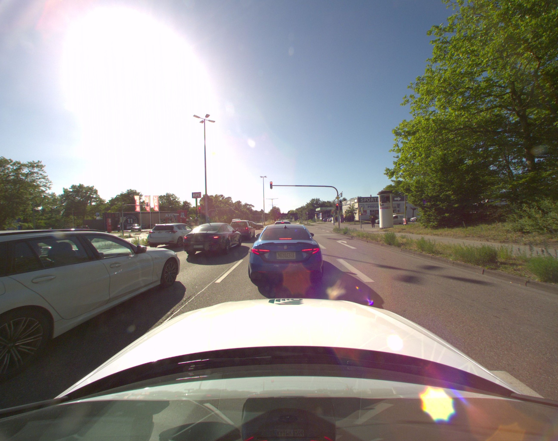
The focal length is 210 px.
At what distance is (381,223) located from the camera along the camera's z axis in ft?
74.4

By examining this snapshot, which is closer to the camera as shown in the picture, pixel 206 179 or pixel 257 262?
pixel 257 262

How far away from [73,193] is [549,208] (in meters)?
110

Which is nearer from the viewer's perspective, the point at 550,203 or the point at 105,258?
the point at 105,258

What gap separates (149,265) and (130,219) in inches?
3054

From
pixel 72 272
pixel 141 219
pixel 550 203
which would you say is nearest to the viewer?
pixel 72 272

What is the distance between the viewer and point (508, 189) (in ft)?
35.0

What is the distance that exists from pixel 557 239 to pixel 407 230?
920 cm

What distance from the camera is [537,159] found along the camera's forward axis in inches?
450

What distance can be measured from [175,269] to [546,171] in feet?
55.4

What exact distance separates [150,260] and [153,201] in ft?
191

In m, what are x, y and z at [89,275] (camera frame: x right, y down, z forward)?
(-2.70, 0.78, 2.92)

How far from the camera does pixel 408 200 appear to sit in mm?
16073

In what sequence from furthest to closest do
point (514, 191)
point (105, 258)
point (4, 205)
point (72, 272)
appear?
1. point (4, 205)
2. point (514, 191)
3. point (105, 258)
4. point (72, 272)

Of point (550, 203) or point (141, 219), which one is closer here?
point (550, 203)

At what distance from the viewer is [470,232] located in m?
11.7

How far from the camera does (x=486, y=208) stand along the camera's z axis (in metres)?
13.3

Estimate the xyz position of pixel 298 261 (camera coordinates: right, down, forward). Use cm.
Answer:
(34, 94, 465)

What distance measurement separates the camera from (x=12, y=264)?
2.23 meters

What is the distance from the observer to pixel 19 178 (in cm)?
1971

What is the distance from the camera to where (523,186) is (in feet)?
38.1

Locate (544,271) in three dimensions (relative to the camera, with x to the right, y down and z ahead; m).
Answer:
(5.72, 1.12, 4.57)

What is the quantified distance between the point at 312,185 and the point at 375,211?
1440 inches
